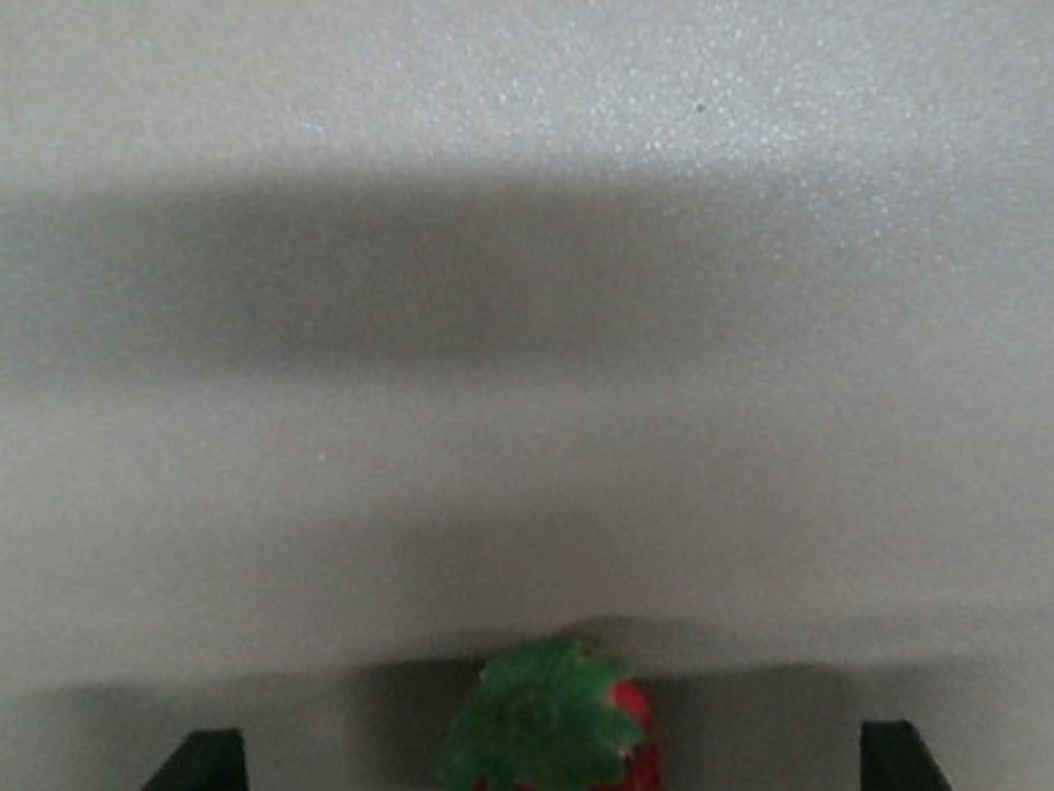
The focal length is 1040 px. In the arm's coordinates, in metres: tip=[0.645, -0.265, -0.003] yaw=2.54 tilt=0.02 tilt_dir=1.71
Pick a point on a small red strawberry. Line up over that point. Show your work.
Small red strawberry: pixel (549, 773)
Going straight down, the gripper lands at: (556, 746)
Error right in the picture ≈ 0.000 m
Error up in the picture ≈ 0.006 m (as if seen from straight overhead; perspective puts the point's pixel below the landing spot)
Picture right, in the arm's axes = (cos(yaw), sin(yaw)) = (cos(2.54), sin(2.54)) = (-0.824, 0.566)
Picture up, in the arm's axes = (-sin(yaw), cos(yaw)) = (-0.566, -0.824)
Move = error right × picture right + error up × picture up = 0.000 × (-0.824, 0.566) + 0.006 × (-0.566, -0.824) = (-0.003, -0.005) m
New position = tip + move = (0.645, -0.265) + (-0.003, -0.005) = (0.642, -0.270) m
Distance to move = √((-0.003)² + (-0.005)²) = 0.006 m
Already lined up (within 0.02 m)? 0.006 < 0.02, so yes
